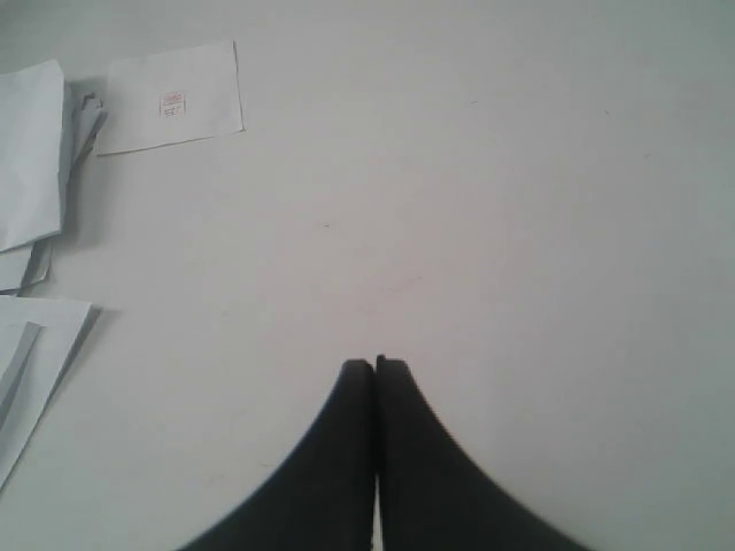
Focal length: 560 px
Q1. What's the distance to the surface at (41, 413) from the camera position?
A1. Roughly 29.6 cm

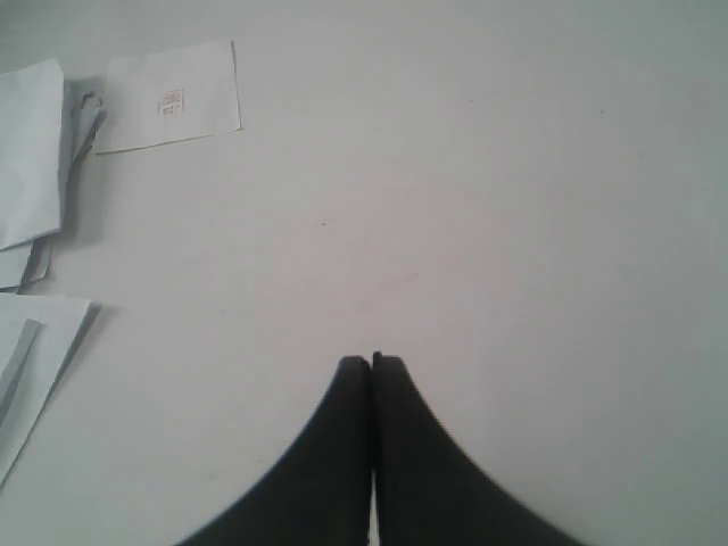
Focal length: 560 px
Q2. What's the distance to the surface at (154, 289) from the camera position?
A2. Roughly 34.8 cm

